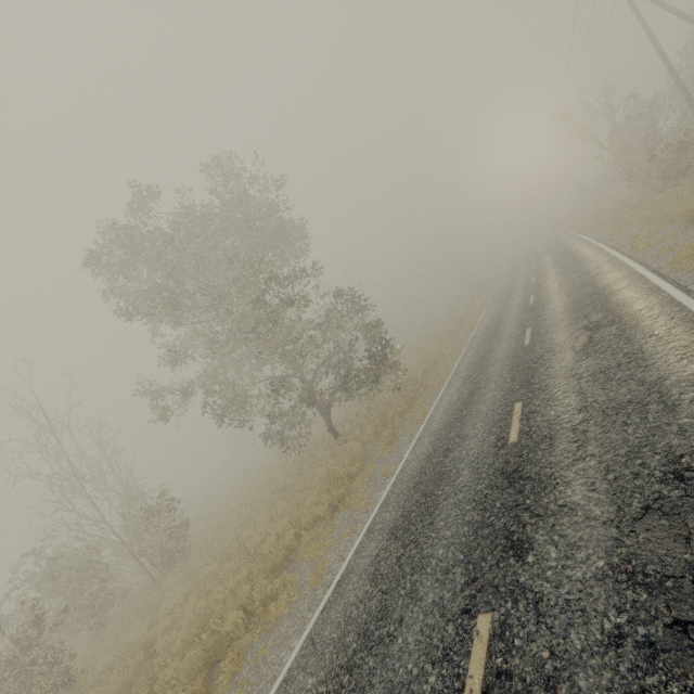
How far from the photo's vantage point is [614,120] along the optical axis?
69.6 feet

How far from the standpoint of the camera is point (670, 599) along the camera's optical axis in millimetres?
2994

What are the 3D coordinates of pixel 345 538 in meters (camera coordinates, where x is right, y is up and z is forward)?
(-0.04, -4.71, 8.53)

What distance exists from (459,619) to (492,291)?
30270 millimetres

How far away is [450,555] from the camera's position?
5176 millimetres

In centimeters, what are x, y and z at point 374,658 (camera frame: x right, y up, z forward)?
(36, -401, 446)

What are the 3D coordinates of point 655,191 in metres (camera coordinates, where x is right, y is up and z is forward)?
(17.96, 9.06, 20.20)

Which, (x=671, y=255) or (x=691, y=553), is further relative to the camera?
(x=671, y=255)

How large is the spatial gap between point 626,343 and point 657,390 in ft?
7.68

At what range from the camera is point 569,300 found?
41.5ft

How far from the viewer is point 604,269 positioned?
44.4 feet

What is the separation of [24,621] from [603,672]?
16.0 metres

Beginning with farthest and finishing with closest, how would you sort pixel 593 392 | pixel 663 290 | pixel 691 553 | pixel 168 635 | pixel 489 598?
pixel 168 635
pixel 663 290
pixel 593 392
pixel 489 598
pixel 691 553

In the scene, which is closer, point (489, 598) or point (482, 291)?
point (489, 598)

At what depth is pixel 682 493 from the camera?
3.75 m

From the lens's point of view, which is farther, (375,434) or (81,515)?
(81,515)

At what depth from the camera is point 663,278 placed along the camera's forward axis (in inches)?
368

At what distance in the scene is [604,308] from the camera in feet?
32.5

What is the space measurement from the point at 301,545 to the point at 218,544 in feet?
27.7

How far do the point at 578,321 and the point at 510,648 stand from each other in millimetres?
9356

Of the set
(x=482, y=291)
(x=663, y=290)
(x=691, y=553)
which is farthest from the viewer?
(x=482, y=291)

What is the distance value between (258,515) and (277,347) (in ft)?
25.2
